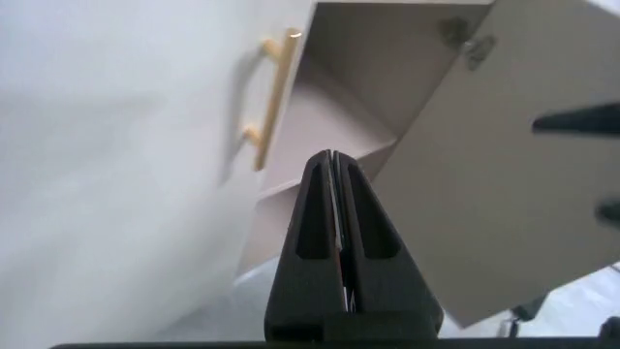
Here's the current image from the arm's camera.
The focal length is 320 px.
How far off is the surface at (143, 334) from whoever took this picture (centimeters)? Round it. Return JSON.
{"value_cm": 58}

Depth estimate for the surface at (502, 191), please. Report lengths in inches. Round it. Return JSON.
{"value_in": 23}

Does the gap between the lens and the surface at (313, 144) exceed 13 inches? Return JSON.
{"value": true}

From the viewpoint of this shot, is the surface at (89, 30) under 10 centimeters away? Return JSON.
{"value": false}

